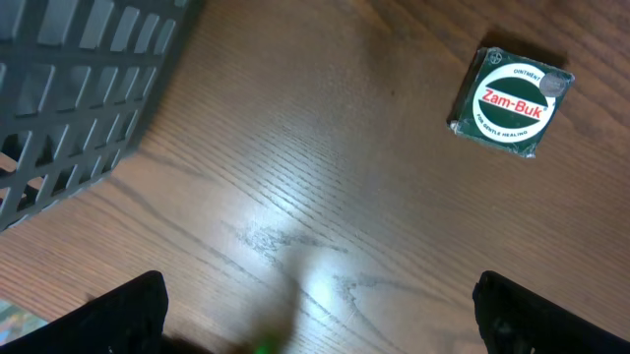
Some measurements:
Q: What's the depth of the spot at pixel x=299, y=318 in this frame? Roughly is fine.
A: 33cm.
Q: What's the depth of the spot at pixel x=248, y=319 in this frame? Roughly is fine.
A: 34cm.
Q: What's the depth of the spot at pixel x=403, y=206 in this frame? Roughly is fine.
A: 29cm.
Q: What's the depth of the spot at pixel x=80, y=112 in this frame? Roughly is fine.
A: 18cm.
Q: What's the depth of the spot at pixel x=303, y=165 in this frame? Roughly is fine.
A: 29cm.
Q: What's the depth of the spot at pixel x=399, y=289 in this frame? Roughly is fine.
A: 31cm.
